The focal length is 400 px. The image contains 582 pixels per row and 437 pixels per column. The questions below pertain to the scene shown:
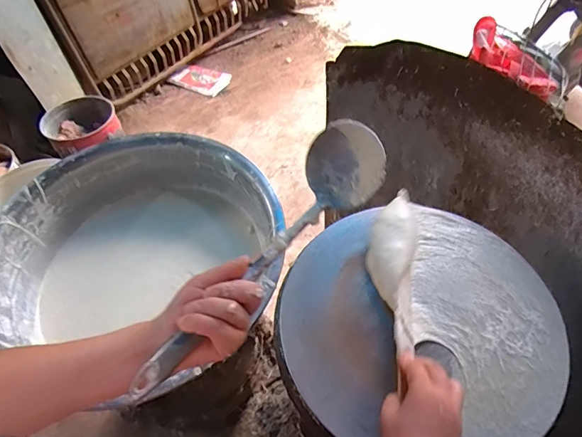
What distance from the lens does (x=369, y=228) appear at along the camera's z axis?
62.0 cm

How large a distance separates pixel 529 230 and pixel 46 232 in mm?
1006

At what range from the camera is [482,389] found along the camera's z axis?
47.1 cm

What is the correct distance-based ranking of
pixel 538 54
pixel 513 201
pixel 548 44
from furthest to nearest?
pixel 548 44 → pixel 538 54 → pixel 513 201

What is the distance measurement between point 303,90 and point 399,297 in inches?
78.20

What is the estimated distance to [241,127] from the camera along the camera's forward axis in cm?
222.0

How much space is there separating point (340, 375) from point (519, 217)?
1.686ft

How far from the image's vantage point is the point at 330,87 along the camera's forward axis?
833 mm

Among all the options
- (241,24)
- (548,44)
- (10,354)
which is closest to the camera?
(10,354)

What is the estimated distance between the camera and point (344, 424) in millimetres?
469

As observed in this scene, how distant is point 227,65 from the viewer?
2.561 meters

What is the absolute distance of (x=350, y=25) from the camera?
262.6cm

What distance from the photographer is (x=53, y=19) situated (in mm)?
1933

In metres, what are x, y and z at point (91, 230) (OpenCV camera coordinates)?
(-0.452, 0.027, 0.947)

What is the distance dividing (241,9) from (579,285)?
252.8cm

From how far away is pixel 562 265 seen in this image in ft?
2.326

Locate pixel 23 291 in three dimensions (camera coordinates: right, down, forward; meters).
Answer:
(-0.531, 0.145, 0.839)

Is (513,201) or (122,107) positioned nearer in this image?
(513,201)

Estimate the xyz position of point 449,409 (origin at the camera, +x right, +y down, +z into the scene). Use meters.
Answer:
(0.157, 0.189, 0.388)

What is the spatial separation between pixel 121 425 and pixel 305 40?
232.8 centimetres

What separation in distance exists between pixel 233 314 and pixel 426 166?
70.2 centimetres

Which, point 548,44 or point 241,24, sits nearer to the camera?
point 548,44

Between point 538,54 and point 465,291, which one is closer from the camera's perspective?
point 465,291
